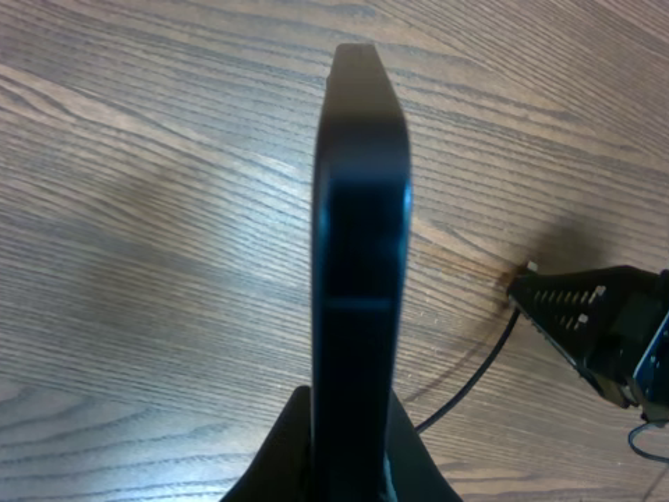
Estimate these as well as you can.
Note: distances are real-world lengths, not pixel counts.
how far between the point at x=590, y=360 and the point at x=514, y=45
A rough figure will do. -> Approx. 9 inches
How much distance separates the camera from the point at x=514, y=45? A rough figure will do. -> Approx. 13 inches
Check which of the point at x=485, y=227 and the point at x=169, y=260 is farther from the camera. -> The point at x=485, y=227
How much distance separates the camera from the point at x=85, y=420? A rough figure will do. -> Approx. 10 inches
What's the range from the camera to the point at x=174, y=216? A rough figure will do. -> Approx. 10 inches
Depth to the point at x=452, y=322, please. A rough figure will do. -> Approx. 13 inches
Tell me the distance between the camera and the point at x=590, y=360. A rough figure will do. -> Approx. 10 inches
